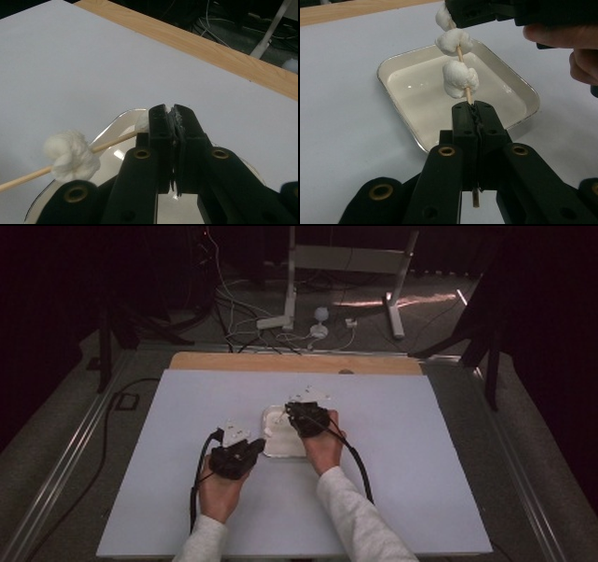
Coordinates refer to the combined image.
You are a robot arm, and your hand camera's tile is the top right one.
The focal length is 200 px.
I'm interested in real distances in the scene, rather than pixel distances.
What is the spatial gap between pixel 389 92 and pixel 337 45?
0.13m

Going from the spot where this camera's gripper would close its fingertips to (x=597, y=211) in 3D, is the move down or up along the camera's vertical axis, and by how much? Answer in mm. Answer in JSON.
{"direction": "down", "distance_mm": 18}

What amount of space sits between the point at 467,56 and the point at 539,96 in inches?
4.46

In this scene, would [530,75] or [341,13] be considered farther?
[341,13]

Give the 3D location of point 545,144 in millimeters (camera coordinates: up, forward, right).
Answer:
(-35, 217, 104)

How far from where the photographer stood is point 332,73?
0.818 feet

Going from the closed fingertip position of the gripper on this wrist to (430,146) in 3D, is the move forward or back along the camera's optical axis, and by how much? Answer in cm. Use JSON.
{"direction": "forward", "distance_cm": 8.8}

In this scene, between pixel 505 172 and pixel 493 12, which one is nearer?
pixel 505 172

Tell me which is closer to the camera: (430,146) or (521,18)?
(521,18)

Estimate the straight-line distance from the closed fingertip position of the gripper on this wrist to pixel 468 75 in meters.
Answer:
0.03

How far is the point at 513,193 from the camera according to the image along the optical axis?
2.56 inches

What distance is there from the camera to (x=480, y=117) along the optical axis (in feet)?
0.31

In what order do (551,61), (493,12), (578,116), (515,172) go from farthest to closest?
(551,61)
(578,116)
(493,12)
(515,172)

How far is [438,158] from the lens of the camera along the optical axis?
7.0cm

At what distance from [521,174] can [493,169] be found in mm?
22

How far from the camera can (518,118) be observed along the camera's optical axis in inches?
9.18

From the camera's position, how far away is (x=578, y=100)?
0.860 feet

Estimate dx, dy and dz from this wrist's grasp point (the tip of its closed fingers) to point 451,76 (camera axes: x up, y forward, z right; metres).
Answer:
(0.030, 0.018, -0.010)

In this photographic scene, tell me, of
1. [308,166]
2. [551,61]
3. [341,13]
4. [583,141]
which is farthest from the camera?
[341,13]

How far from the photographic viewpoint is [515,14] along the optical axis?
0.12 m

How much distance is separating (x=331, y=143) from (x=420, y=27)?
0.22 m

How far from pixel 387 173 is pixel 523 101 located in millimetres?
174

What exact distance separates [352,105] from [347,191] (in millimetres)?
94

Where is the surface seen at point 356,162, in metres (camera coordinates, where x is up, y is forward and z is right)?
(-0.046, 0.185, -0.085)

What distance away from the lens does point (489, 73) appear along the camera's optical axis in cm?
27.3

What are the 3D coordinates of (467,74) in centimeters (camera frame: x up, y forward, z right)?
(2.4, 12.8, 1.1)

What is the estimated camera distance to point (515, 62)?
0.30 metres
